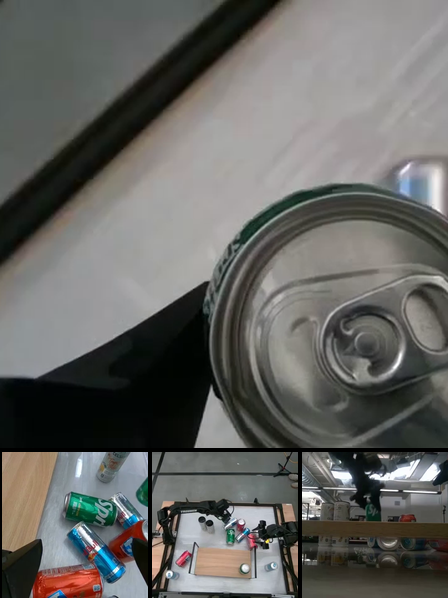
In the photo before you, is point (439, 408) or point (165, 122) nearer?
point (439, 408)

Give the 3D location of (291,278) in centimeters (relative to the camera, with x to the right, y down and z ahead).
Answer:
(1.3, 1.1, 7.7)

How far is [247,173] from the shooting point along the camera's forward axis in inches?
10.45

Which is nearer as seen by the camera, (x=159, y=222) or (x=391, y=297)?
(x=391, y=297)

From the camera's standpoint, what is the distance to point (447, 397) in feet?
0.214

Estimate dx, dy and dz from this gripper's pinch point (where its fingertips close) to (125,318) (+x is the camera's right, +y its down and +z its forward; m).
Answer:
(-0.087, 0.036, 0.148)

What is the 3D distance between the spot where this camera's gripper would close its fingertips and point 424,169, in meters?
0.127

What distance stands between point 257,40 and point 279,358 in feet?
0.882

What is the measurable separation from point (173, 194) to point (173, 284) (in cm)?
5.8

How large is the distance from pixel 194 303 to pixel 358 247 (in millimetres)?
39

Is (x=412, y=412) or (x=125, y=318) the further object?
(x=125, y=318)

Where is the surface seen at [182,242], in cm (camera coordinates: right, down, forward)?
(-2.5, 1.1, 26.0)

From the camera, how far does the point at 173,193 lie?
270 mm

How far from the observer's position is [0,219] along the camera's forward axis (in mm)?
267

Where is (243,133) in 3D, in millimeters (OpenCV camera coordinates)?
(14, -61, 273)

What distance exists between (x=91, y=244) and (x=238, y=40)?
0.566ft

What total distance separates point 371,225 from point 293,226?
0.052 ft

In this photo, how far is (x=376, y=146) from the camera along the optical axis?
25.5 cm

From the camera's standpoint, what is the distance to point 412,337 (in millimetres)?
68

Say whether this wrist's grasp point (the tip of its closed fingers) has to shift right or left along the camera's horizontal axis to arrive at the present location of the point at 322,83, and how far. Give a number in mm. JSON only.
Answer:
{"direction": "right", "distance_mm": 39}

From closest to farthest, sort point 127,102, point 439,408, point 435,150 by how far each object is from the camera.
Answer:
point 439,408 → point 435,150 → point 127,102

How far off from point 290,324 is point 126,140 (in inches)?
9.07

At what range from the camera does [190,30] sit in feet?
0.938

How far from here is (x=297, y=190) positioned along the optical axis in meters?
0.256

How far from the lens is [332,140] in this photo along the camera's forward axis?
0.858ft

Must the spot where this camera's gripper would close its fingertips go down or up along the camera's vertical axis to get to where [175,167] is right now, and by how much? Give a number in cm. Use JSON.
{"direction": "up", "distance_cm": 5.7}

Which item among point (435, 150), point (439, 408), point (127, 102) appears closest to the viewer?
point (439, 408)
